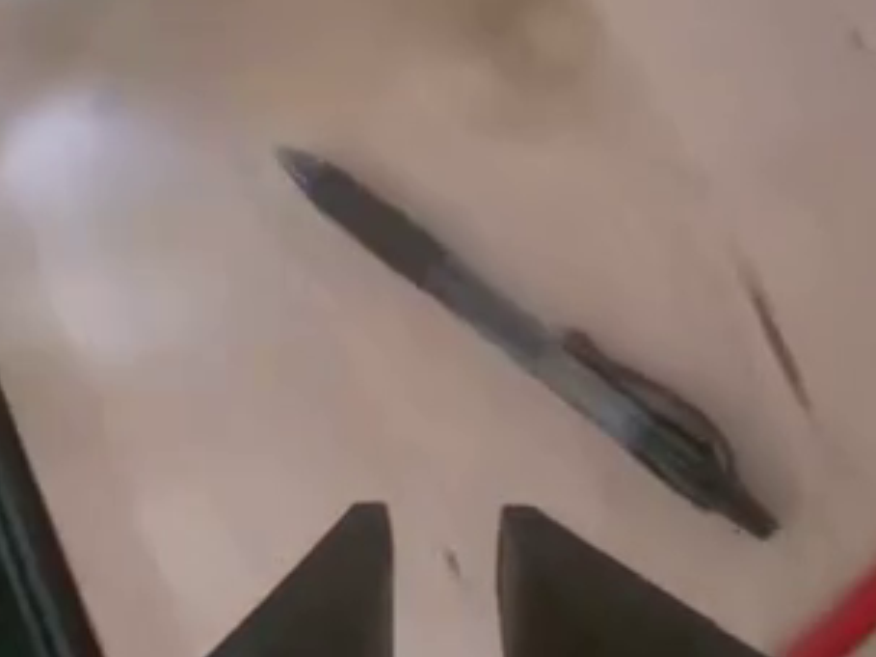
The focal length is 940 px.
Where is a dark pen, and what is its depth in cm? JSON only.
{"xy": [663, 429], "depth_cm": 18.3}
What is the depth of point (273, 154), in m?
0.247
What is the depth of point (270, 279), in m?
0.250
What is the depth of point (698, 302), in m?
0.184
